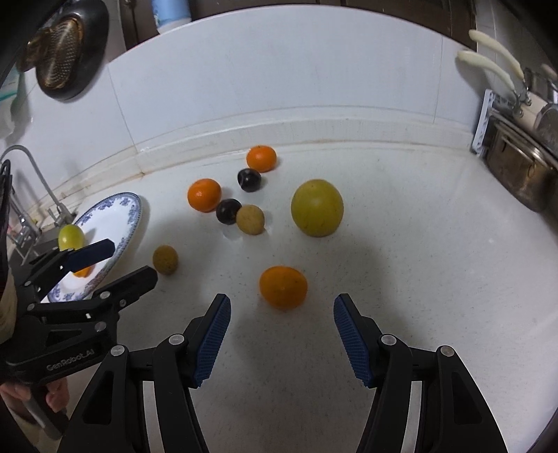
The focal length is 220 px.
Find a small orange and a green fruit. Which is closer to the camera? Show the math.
Small orange: at (204, 194), depth ≈ 22.0 cm
Green fruit: at (316, 205), depth ≈ 17.2 cm
Depths: 17.2 < 22.0
Answer: green fruit
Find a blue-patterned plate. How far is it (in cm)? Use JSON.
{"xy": [113, 219], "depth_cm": 25.6}
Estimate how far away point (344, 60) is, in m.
0.24
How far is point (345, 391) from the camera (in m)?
0.11
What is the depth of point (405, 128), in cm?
30.8
